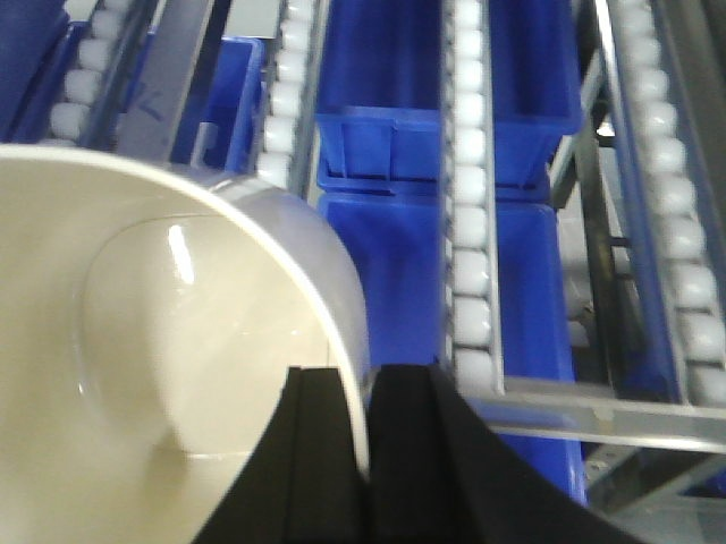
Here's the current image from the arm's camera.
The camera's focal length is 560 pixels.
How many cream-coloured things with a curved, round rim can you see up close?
Just one
Estimate depth: pixel <176, 253>. (Unit: centimetres)
17.3 cm
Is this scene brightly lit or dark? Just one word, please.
Bright
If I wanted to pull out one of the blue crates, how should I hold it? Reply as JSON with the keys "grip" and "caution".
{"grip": "hold it by its rim", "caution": "keep clear of the metal rails and white rollers around it"}
